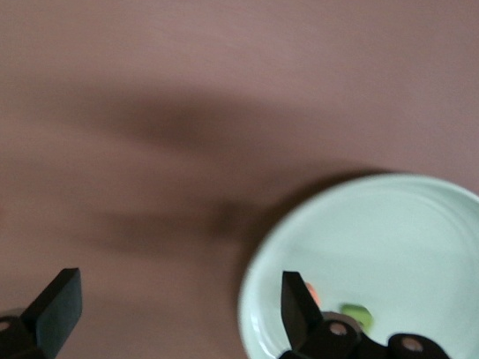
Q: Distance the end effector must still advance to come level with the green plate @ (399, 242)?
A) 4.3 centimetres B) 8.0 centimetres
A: B) 8.0 centimetres
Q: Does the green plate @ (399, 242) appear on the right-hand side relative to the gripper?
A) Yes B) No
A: A) Yes
